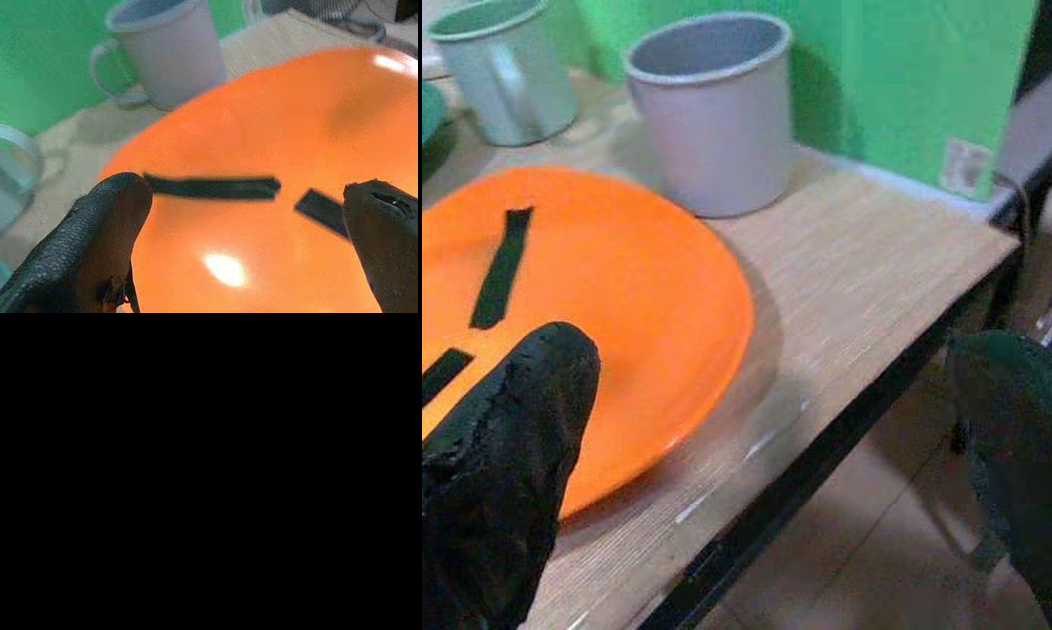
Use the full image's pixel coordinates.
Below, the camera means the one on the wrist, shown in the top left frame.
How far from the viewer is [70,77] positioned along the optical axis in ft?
1.016

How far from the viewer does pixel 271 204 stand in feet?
0.584

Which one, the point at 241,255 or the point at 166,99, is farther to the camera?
the point at 166,99

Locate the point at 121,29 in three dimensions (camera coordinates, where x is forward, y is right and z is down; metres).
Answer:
(0.225, -0.063, -0.091)

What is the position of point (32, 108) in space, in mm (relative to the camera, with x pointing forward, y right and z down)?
(311, -174, -48)

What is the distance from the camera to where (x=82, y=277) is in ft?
0.200

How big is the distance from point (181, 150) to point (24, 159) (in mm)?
112

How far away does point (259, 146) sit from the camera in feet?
0.695

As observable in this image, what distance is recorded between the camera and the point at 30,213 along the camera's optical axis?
248 mm

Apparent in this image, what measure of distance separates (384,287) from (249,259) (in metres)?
0.092

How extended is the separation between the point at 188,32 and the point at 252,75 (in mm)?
62

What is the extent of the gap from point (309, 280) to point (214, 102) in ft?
0.512

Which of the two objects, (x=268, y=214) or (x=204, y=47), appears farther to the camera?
(x=204, y=47)

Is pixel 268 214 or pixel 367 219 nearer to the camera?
pixel 367 219

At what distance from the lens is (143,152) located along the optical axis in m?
0.233

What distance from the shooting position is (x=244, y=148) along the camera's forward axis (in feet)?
0.708

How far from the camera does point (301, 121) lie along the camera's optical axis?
213 millimetres
